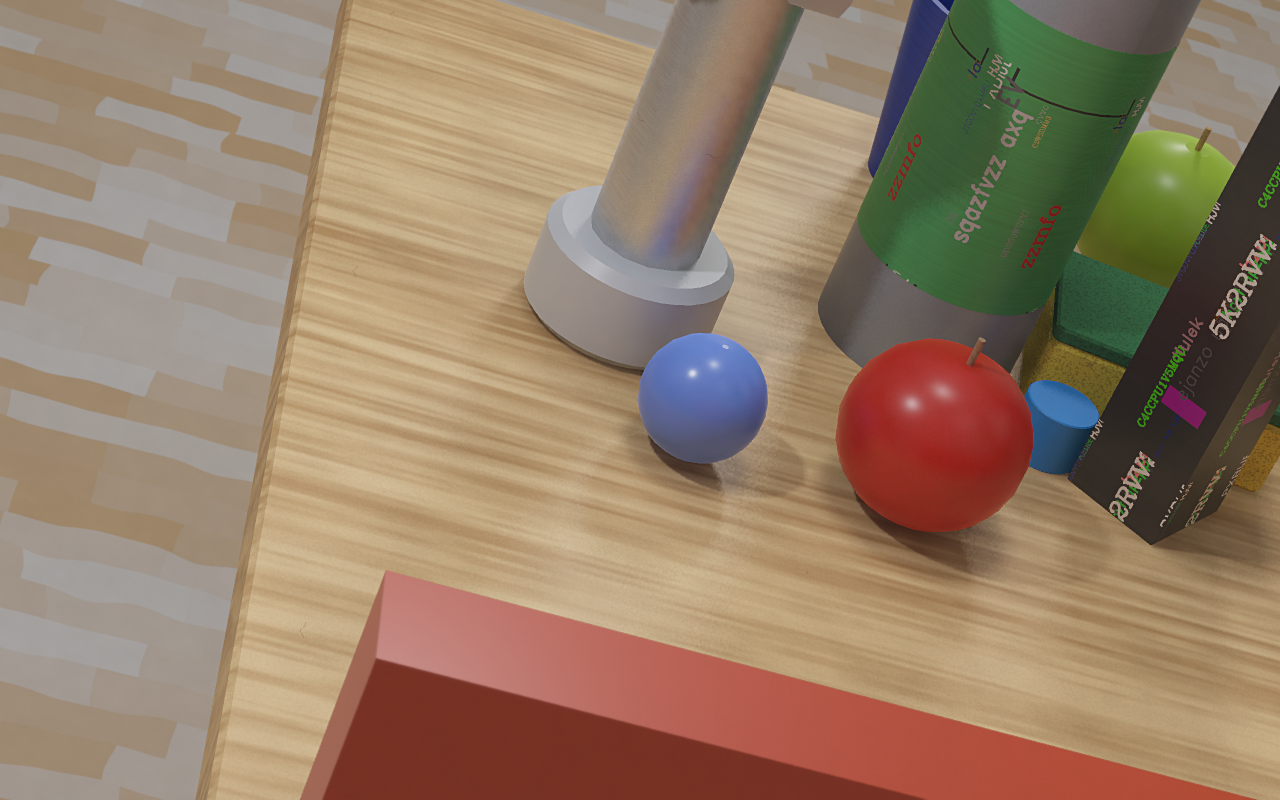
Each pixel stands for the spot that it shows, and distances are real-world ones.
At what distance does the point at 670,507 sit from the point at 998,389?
0.374 feet

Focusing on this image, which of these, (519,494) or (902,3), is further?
(902,3)

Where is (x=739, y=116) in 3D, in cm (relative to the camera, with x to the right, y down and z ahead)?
(3.3, -9.3, 90.5)

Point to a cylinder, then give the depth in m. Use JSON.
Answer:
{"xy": [1058, 425], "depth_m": 0.972}

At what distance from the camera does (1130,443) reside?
0.96 m

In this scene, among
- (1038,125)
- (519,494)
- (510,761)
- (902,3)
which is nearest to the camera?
(510,761)

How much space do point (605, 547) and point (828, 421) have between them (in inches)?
5.25

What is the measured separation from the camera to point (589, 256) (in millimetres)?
928

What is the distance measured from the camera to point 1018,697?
870mm

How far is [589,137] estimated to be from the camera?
1.07 metres

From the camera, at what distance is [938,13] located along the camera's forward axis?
1066mm

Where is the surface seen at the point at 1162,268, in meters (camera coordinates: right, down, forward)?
(0.204, -0.051, 1.078)

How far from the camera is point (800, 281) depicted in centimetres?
103.4

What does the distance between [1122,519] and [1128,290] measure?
0.11 metres

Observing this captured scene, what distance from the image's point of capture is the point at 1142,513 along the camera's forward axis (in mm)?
967

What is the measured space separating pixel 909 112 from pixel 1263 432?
177 mm

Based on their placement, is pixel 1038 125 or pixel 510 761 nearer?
pixel 510 761

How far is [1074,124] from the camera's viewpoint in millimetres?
934
